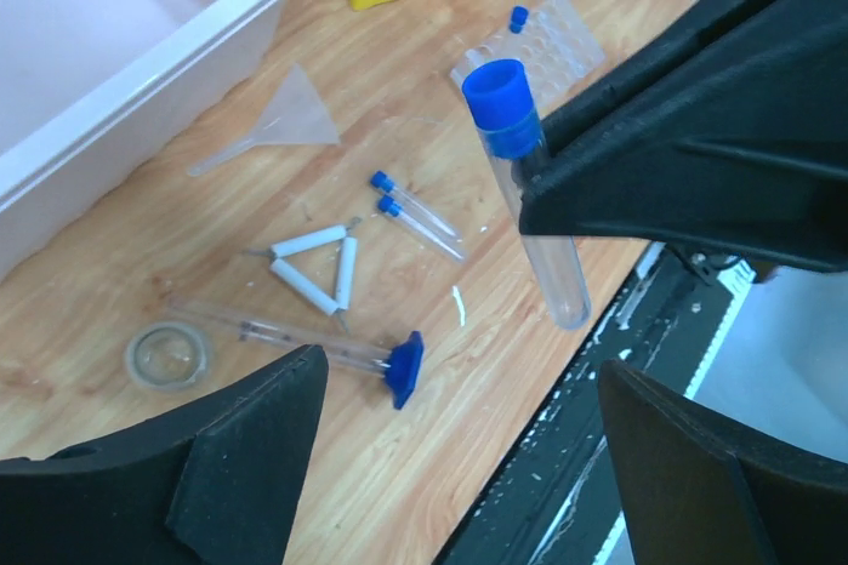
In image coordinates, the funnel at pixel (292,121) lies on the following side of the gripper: left.
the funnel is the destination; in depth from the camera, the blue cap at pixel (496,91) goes farther
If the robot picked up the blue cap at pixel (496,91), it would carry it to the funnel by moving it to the left in the frame.
